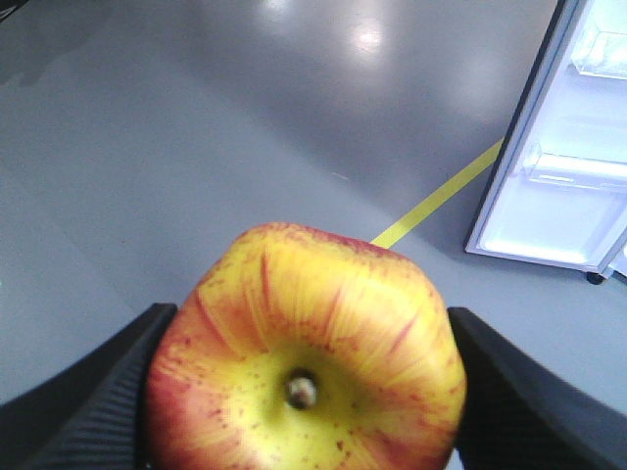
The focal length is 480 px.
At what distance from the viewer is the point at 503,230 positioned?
1.319 metres

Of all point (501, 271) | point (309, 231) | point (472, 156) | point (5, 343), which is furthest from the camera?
point (472, 156)

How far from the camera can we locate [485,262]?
1465 mm

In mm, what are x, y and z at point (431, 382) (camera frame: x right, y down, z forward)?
(23, 32, 96)

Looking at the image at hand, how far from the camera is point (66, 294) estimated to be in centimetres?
136.1

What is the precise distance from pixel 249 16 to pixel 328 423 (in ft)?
9.105

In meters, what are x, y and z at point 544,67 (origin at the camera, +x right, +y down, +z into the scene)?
(0.463, -0.306, 0.985)

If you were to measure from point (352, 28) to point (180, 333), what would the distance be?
8.675 feet

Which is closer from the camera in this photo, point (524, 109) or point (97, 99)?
point (524, 109)

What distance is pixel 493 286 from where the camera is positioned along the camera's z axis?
1406mm

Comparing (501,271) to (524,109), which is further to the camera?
(501,271)

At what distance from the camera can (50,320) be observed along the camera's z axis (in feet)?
4.271

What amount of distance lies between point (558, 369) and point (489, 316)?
0.204 m

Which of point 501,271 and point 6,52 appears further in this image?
point 6,52

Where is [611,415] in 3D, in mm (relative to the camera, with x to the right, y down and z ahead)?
(46, 31, 76)

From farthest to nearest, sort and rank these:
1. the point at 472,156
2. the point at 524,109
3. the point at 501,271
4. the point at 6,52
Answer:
the point at 6,52 > the point at 472,156 > the point at 501,271 > the point at 524,109

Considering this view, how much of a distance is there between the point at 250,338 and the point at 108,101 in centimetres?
215.1

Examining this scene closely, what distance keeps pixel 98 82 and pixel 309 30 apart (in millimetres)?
1062

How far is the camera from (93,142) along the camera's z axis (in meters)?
1.825

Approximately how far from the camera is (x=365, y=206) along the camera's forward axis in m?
1.623

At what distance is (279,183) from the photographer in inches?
66.54

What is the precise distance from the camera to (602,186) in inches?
44.42

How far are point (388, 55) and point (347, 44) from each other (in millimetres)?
217
